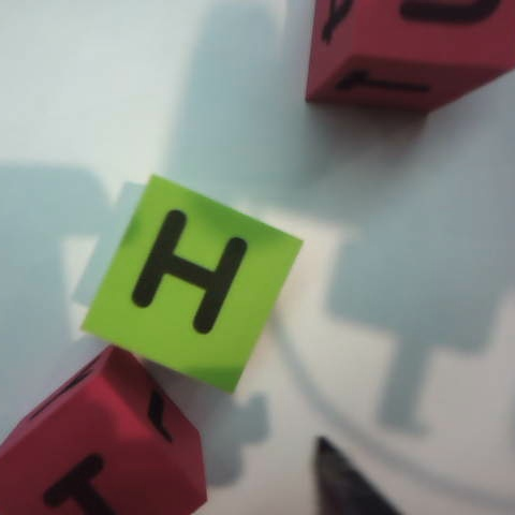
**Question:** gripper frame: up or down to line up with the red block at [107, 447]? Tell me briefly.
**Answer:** Shift down.

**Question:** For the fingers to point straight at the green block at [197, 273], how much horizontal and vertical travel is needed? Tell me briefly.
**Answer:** The offset is 1.1 centimetres right and 0.6 centimetres up.

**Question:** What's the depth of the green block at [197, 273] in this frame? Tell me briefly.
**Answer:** Around 14.4 centimetres.

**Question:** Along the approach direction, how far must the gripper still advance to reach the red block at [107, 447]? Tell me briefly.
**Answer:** The red block at [107, 447] is 3.5 centimetres ahead.

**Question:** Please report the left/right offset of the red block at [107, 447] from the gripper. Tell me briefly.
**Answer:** 1.5 centimetres left, approximately.

